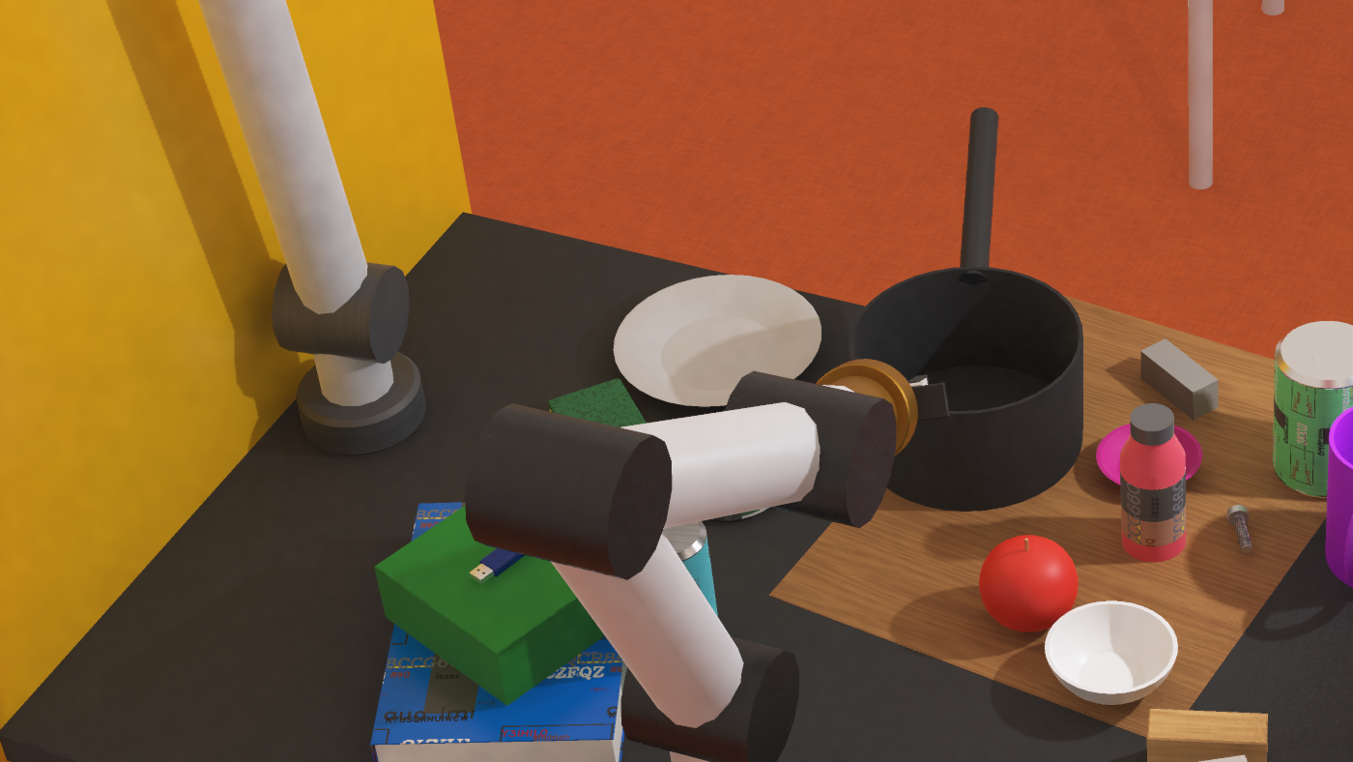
Of the block seen at (1205, 735) and the plate seen at (715, 337), the camera is closer to the block.
From the camera's viewpoint, the farther of the point at (690, 302) and the bowl seen at (1111, 651) is the point at (690, 302).
Between the point at (328, 253) and the plate seen at (715, 337), the distance is 0.34 m.
The distance from the block seen at (1205, 735) to the plug seen at (494, 565) is 0.49 m.
distance from the point at (338, 428) to the bowl seen at (1111, 651) is roughly 0.62 m
The depth of the point at (338, 428) is 2.41 m.
Measured from the camera, the plug seen at (494, 565) is 2.18 m away.
